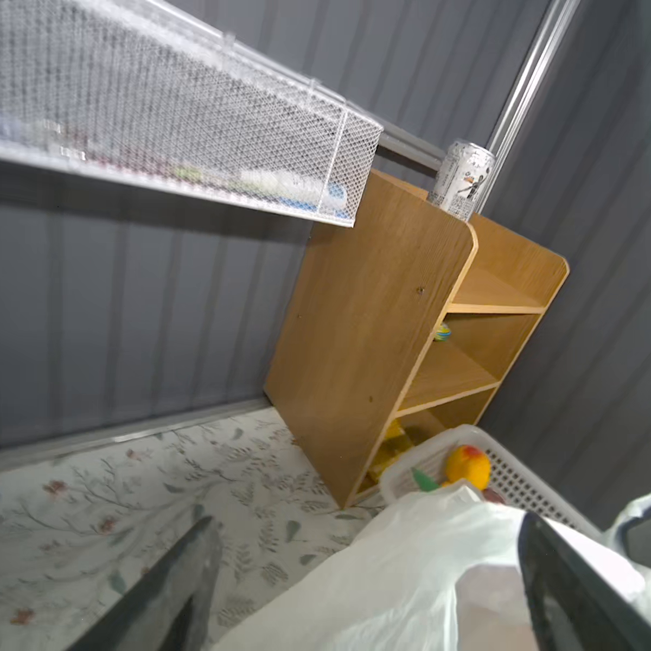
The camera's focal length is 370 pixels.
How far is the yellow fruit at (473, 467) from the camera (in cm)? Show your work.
Actual size ≈ 6.5 cm
Endpoints: (447, 461), (490, 471)
Size in the image = √((490 - 447)² + (471 - 461)²) = 44 px
Distance = focal length · actual size / size in the image = 370 · 6.5 / 44 = 54.7 cm
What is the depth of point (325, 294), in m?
0.542
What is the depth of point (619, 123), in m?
0.581
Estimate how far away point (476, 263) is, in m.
0.708
